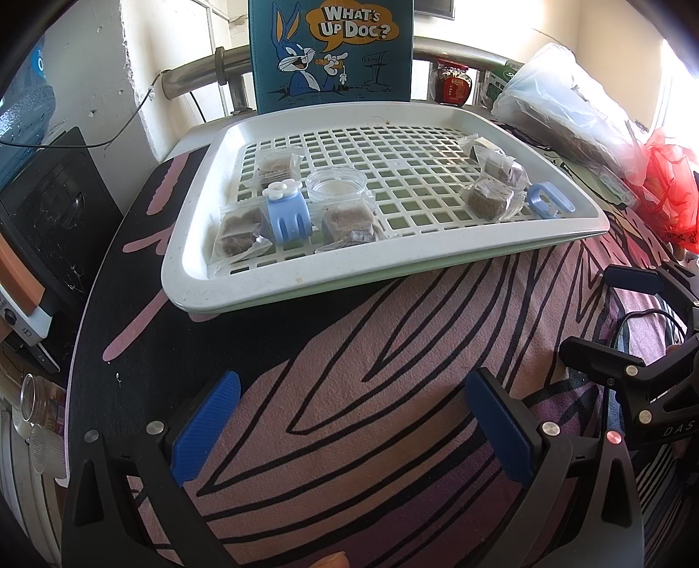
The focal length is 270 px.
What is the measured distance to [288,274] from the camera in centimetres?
10.0

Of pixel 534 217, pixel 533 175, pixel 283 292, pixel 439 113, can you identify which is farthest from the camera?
pixel 439 113

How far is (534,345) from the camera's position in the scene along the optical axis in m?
0.12

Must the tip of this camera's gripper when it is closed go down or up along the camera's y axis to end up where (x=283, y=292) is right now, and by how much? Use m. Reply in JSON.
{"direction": "up", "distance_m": 0.035}

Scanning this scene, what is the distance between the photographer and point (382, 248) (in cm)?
10.7

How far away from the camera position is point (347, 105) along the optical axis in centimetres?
25.0

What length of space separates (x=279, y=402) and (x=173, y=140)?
50.0 cm

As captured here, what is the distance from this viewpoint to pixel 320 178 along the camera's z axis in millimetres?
176

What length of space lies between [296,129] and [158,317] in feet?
0.78

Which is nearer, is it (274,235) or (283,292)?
(283,292)

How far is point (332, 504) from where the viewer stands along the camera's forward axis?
0.265 feet

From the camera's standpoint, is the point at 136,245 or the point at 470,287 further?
the point at 136,245

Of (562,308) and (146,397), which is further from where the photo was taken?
(562,308)

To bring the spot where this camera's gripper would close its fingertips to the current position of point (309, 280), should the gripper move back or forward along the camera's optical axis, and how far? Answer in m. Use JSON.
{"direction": "back", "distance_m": 0.032}

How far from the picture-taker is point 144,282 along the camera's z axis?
0.14 metres

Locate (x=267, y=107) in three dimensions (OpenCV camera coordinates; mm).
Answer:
(-130, -287, 327)

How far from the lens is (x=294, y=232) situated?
131 millimetres

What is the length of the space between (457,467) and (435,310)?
0.257 feet

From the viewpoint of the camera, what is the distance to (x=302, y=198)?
0.442ft

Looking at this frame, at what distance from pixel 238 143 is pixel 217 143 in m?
0.04

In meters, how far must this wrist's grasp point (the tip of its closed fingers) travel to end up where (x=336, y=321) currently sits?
0.02

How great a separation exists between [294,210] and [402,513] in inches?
5.80

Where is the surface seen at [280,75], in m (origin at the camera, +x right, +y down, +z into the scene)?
(-0.107, -0.330, 0.297)

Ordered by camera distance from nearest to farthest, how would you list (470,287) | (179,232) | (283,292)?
(283,292)
(179,232)
(470,287)

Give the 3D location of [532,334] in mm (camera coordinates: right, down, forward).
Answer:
(100, 23, 123)

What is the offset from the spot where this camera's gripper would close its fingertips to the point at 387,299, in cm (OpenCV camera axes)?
(1.9, -3.2, 0.8)

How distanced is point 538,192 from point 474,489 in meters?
0.20
